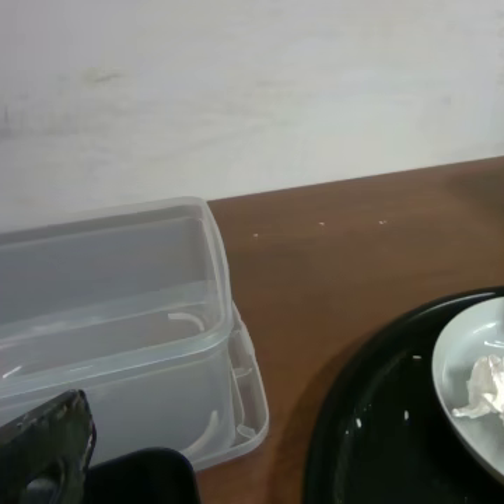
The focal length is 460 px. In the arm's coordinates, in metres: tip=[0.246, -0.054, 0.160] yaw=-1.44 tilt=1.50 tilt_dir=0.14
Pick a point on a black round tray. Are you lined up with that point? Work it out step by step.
Black round tray: pixel (389, 455)
Going straight down, the gripper lands: below the picture
Error right in the picture ≈ 0.037 m
Error up in the picture ≈ 0.109 m
Picture right, in the arm's axes = (cos(yaw), sin(yaw)) = (cos(-1.44), sin(-1.44)) = (0.130, -0.991)
Picture up, in the arm's axes = (-sin(yaw), cos(yaw)) = (0.991, 0.130)
Move = error right × picture right + error up × picture up = 0.037 × (0.130, -0.991) + 0.109 × (0.991, 0.130) = (0.113, -0.022) m
Goal = tip + move = (0.246, -0.054) + (0.113, -0.022) = (0.359, -0.076) m
Distance to move = √(0.113² + (-0.022)²) = 0.115 m
Lined up (within 0.02 m)? 0.115 ≥ 0.02, so no
